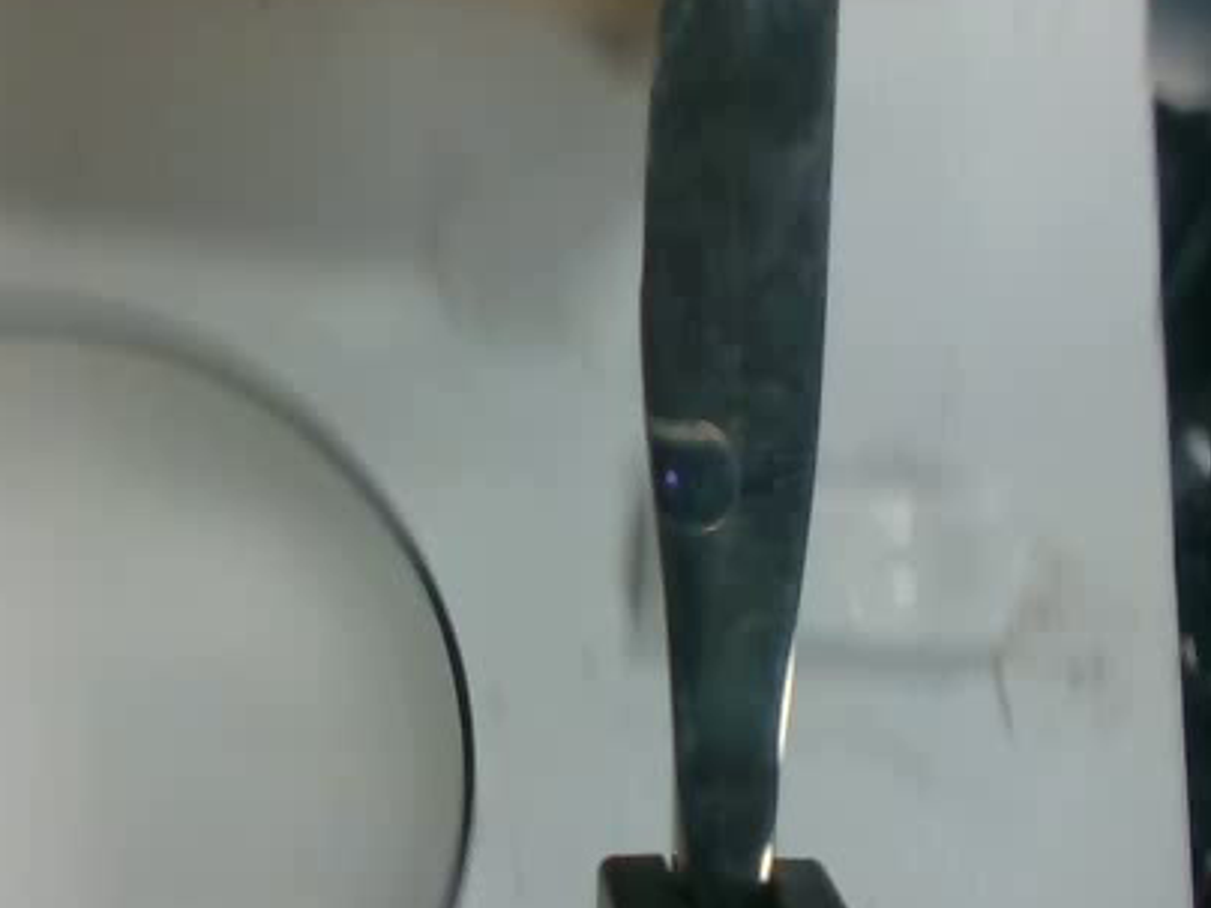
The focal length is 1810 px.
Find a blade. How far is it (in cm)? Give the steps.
Position in the image: (735, 364)
Opposite edges: (646, 392), (819, 399)
Apparent size = sqrt((819 - 646)^2 + (399 - 392)^2) = 173 px
Real size: about 1.6 cm
Depth = focal length * real size / apparent size = 1810 * 1.6 / 173 = 16.7 cm
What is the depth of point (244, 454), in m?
0.38
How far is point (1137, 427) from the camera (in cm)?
38.6
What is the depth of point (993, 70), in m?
0.39
